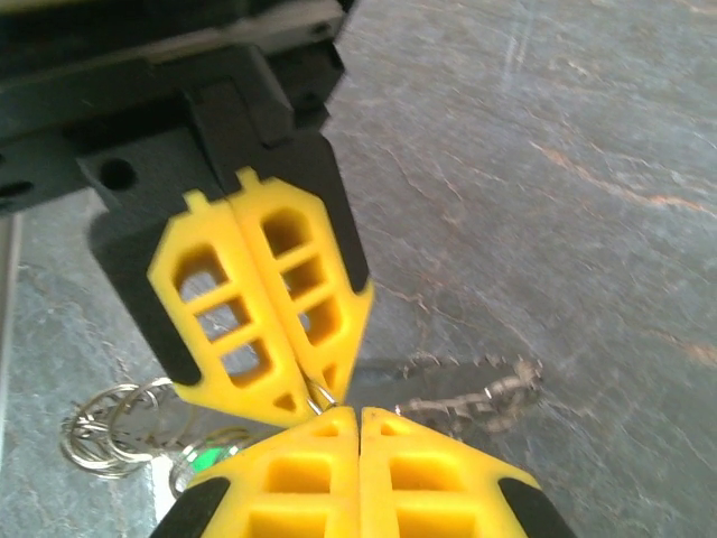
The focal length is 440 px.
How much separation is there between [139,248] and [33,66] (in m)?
0.033

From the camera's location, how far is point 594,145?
1.088ft

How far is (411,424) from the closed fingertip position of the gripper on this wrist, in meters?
0.016

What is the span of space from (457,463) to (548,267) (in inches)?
8.90

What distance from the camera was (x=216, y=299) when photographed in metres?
0.090

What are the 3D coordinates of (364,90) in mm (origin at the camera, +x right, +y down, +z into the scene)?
(2, -162, 405)

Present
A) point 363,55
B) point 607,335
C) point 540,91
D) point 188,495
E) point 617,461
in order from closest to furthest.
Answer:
point 188,495 → point 617,461 → point 607,335 → point 540,91 → point 363,55

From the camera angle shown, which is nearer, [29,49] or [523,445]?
[29,49]

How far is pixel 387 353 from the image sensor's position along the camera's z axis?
245mm

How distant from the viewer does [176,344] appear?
0.288 feet

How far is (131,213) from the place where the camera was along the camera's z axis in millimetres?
81

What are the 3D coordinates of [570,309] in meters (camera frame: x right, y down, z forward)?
(0.119, 0.026, 0.250)

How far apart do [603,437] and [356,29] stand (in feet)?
1.484

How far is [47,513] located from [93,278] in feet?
0.475

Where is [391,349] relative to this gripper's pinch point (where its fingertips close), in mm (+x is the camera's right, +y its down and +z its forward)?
(16, 12, 153)

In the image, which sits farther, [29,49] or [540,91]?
[540,91]

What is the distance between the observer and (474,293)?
0.263 metres

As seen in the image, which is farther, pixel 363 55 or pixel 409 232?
pixel 363 55

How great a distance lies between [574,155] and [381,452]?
0.320 metres

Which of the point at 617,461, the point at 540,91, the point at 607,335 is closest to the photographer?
the point at 617,461

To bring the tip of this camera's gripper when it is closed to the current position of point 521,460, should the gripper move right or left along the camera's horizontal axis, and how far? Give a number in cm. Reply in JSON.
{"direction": "right", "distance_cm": 7.5}

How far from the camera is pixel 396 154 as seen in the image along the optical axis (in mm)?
346

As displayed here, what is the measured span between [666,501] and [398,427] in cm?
18.3

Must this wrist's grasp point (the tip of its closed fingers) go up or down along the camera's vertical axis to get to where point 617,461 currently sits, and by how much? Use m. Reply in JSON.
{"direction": "down", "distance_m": 0.056}

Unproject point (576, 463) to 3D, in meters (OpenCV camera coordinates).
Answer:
(0.100, 0.093, 0.203)

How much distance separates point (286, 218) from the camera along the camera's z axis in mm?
99

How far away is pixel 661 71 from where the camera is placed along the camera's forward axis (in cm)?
38.1
